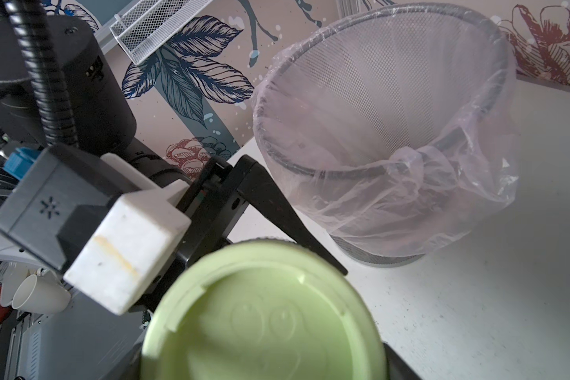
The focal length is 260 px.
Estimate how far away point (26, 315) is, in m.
0.811
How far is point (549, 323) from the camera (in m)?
0.318
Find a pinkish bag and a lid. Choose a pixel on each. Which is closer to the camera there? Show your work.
Pinkish bag: pixel (387, 129), depth ~ 42.9 cm
Lid: pixel (264, 355), depth ~ 9.5 cm
Depths: 9.5 < 42.9
Answer: lid
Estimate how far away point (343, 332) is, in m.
0.090
